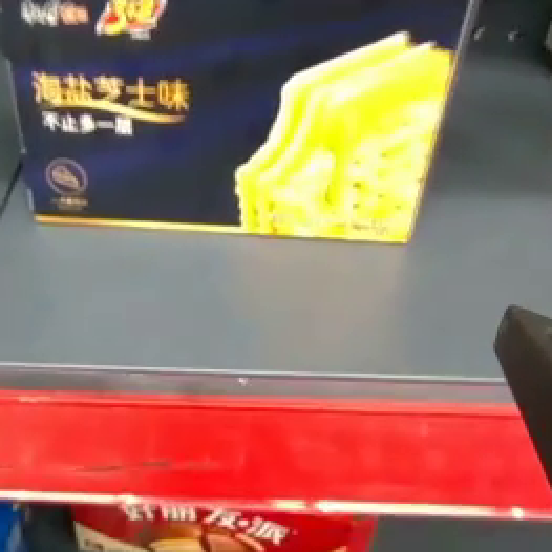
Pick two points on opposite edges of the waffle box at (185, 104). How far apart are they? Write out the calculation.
Physical size ~ 16.5 cm
Opposite edges: (17, 104), (443, 104)
Apparent size = 443 - 17 = 426 px
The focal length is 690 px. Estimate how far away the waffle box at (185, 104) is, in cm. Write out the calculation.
Distance from the camera = focal length * physical size / apparent size = 690 * 16.5 / 426 = 26.7 cm
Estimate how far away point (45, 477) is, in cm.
24.9
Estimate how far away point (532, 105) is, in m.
0.40
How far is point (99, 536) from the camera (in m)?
0.63
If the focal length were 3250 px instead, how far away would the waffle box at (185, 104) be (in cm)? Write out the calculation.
Distance from the camera = focal length * physical size / apparent size = 3250 * 16.5 / 426 = 125.9 cm
